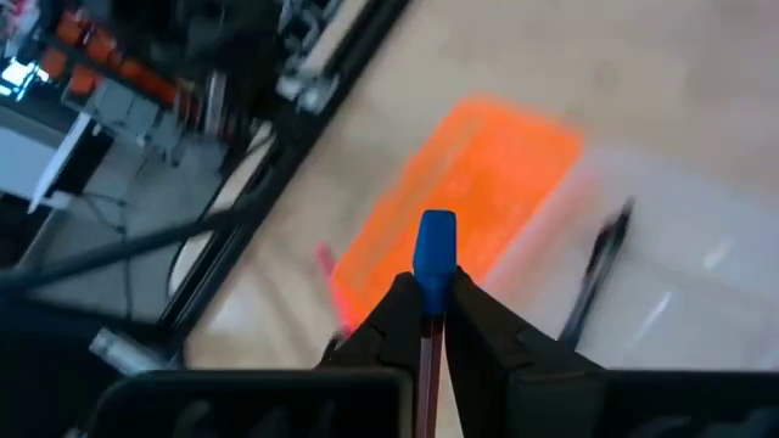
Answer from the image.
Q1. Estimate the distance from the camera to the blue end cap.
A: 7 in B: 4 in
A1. B

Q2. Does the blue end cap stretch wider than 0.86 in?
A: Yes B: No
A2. B

